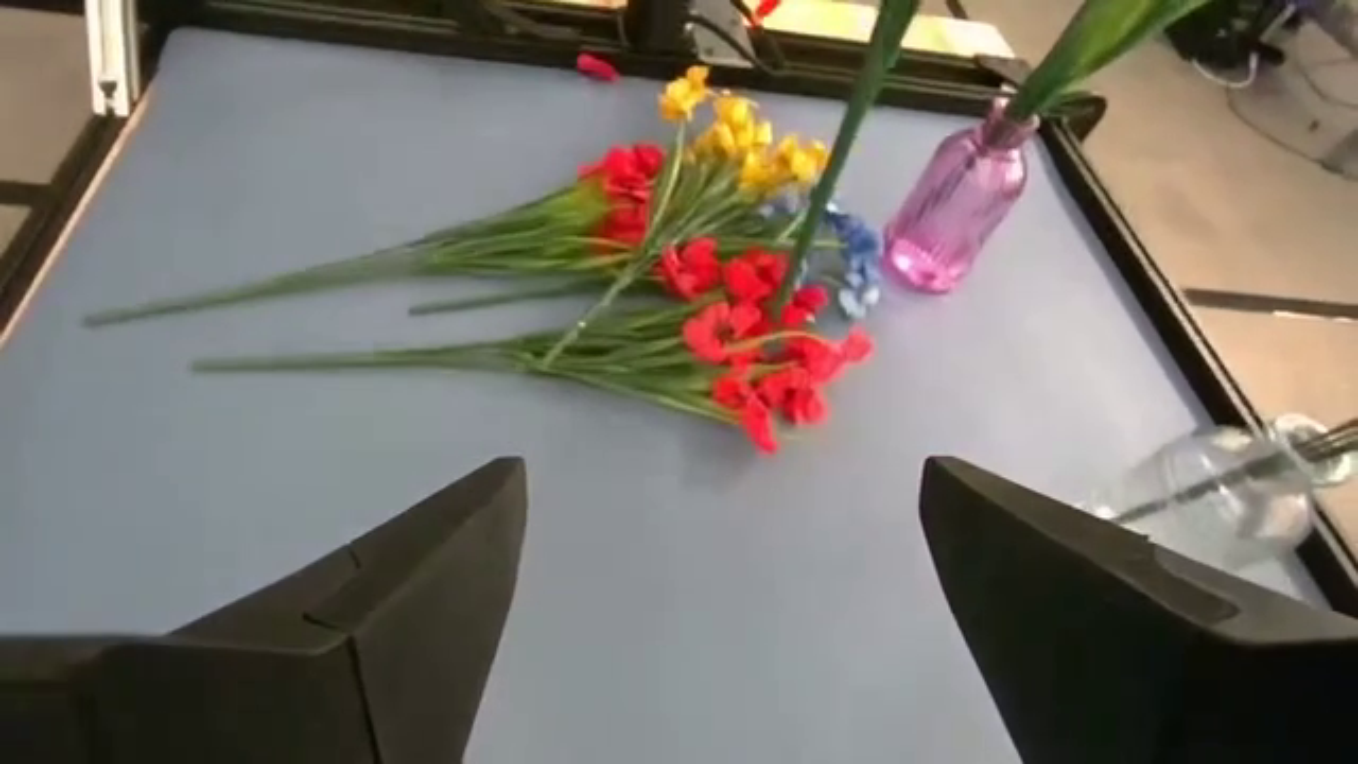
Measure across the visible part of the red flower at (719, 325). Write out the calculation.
Actual span: about 3.5 cm
Edge pixels: (696, 355), (734, 307)
Span in the image = sqrt((734 - 696)^2 + (355 - 307)^2) = 61 px
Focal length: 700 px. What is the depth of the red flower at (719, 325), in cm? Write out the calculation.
Distance = focal length * actual span / span in the image = 700 * 3.5 / 61 = 40.2 cm
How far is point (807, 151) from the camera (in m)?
0.49
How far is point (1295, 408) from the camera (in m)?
1.85
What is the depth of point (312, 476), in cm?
33.3
